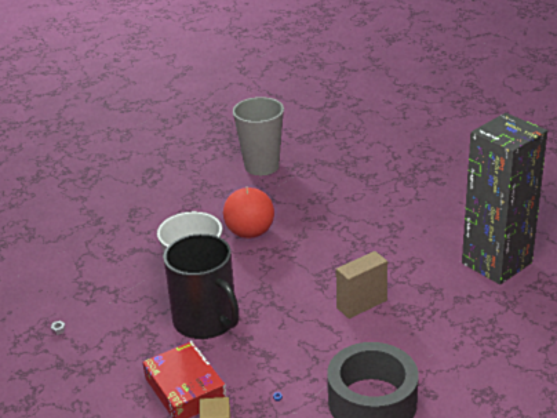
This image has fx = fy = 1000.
Between the box seen at (503, 196) and the cup seen at (259, 134), the distance is 43cm.
From the viewpoint of this photo, the cup seen at (259, 134) is 156cm away.
Comparing the surface at (395, 407) and the surface at (171, 221), the more distant object is the surface at (171, 221).
Comparing how far the surface at (128, 240) and the box seen at (503, 196) are from the camera, the nearer is the box seen at (503, 196).
The z-distance from the camera to the surface at (494, 209) is 131cm.
The Euclidean distance from the surface at (294, 37) to the surface at (513, 124) measures 83cm.
The actual distance between the surface at (494, 209) and the surface at (521, 264) is close to 11cm.
When the surface at (294, 37) and the surface at (521, 264) are compared by distance to the camera, the closer is the surface at (521, 264).
